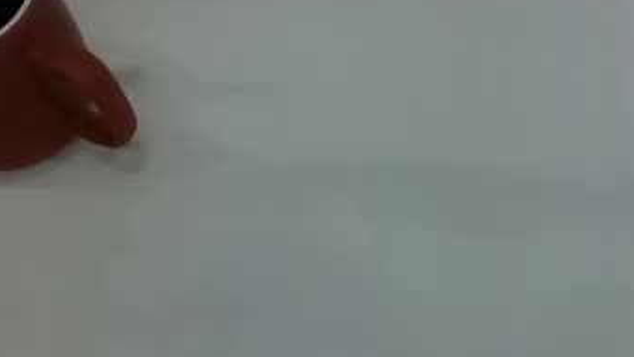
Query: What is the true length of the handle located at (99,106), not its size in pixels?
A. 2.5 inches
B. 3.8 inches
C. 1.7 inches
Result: A
